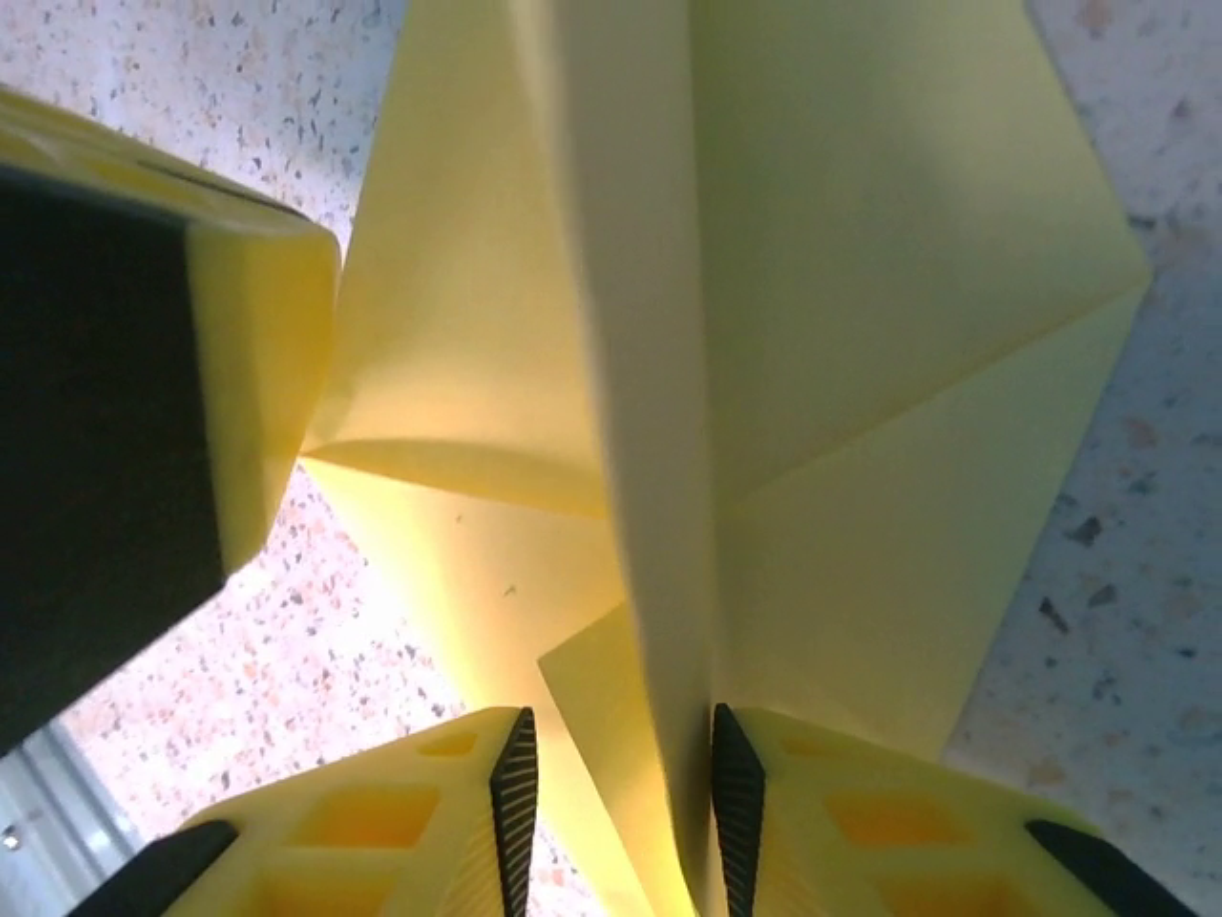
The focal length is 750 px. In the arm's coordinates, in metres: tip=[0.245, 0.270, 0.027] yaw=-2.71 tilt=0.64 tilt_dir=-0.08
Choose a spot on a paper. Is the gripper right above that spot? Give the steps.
Paper: at (739, 300)
Spot straight below the gripper: (650, 722)
Gap right in the picture ~ 0.006 m
Gap up in the picture ~ 0.054 m
Picture right, in the arm's axes = (cos(yaw), sin(yaw)) = (cos(-2.71), sin(-2.71)) = (-0.908, -0.418)
Picture up, in the arm's axes = (-sin(yaw), cos(yaw)) = (0.418, -0.908)
Move = gap right * picture right + gap up * picture up = 0.006 * (-0.908, -0.418) + 0.054 * (0.418, -0.908) = (0.017, -0.052) m
New position = tip + move = (0.245, 0.270) + (0.017, -0.052) = (0.262, 0.218) m
Length of the move = sqrt(0.017**2 + (-0.052)**2) = 0.055 m
Lined up (within 0.02 m)? 0.055 >= 0.02, so no
